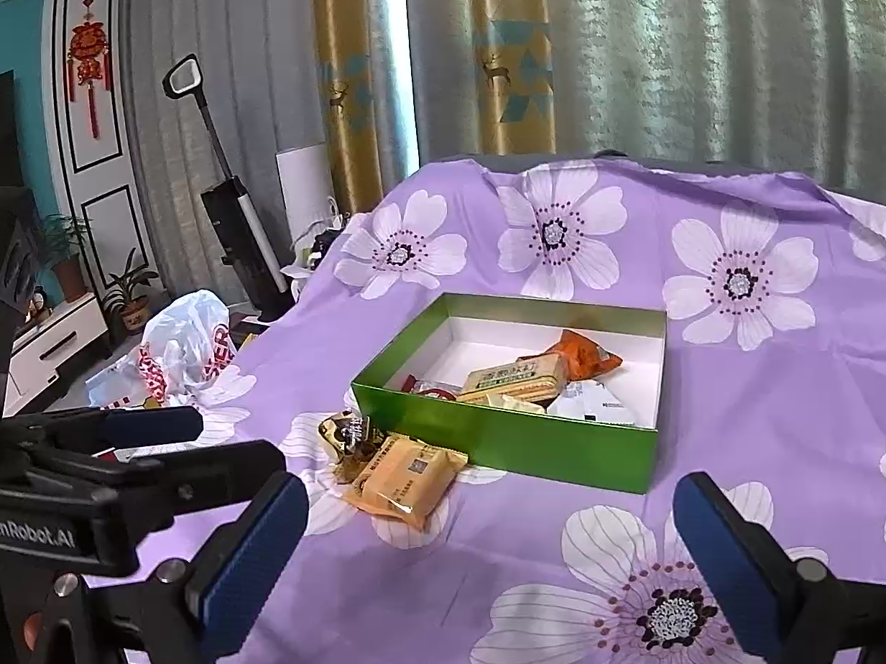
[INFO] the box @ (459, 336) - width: 300 mm
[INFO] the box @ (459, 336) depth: 563 mm
